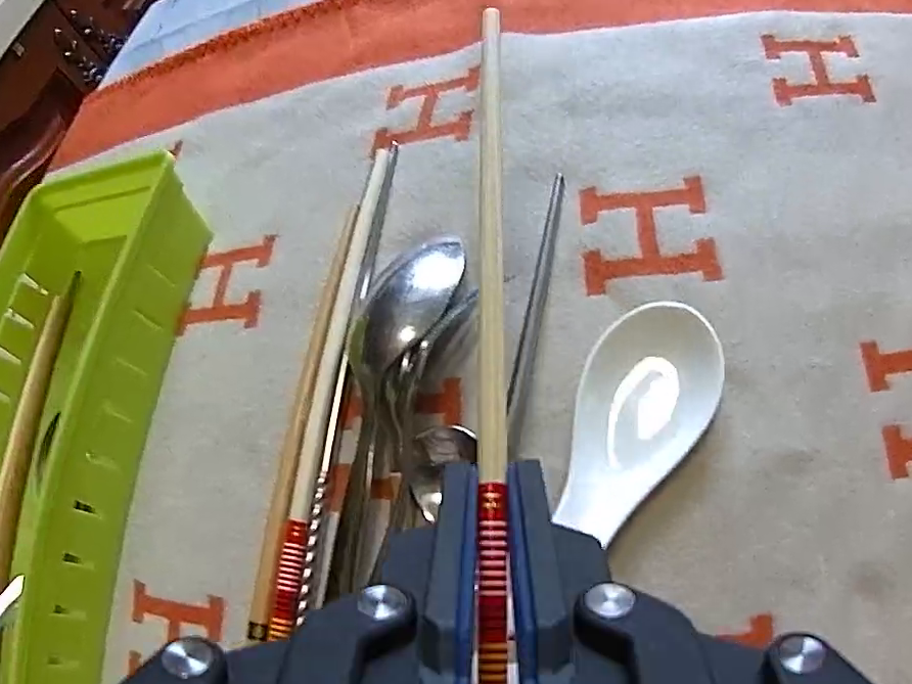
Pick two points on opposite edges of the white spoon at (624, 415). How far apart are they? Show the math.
Physical size ≈ 3.7 cm
Edge pixels: (577, 393), (691, 447)
Apparent size = √((691 − 577)² + (447 − 393)²) = 126 px
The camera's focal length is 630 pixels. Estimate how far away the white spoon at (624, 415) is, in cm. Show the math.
Depth = focal length × physical size / apparent size = 630 × 3.7 / 126 = 18.5 cm
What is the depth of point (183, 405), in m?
0.228
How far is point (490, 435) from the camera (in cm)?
12.8
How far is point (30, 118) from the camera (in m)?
0.459
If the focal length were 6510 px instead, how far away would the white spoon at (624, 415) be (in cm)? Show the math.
Depth = focal length × physical size / apparent size = 6510 × 3.7 / 126 = 191.2 cm
